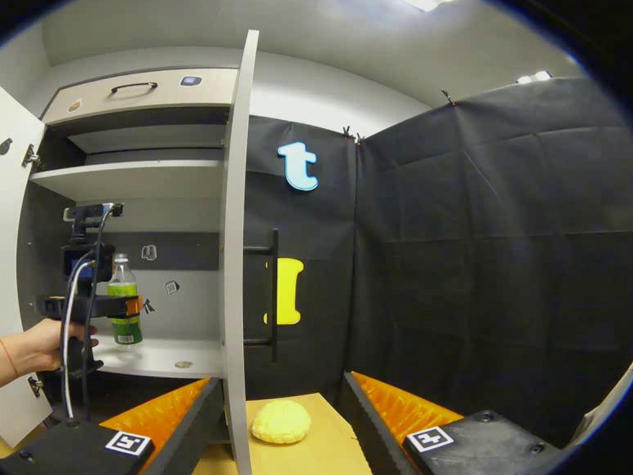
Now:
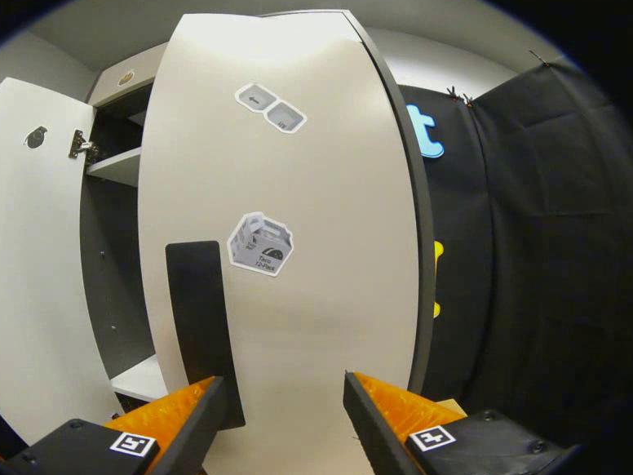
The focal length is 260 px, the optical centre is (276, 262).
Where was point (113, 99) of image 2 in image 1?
[62, 122]
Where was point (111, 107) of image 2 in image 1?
[57, 127]
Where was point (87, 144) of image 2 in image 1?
[35, 156]
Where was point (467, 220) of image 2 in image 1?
[329, 243]
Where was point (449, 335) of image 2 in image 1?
[314, 339]
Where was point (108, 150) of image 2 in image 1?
[47, 163]
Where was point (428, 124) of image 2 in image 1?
[310, 160]
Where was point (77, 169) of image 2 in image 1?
[25, 176]
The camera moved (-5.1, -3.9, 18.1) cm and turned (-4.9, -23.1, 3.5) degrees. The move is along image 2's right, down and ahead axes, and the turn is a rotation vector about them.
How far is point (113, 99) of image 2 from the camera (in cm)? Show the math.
Match in image 1: (62, 122)
Lens distortion: too large to triangulate
Depth by eye ≈ 30.8 cm
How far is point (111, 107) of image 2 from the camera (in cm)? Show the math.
Match in image 1: (57, 127)
Lens distortion: too large to triangulate
Depth by eye ≈ 33.0 cm
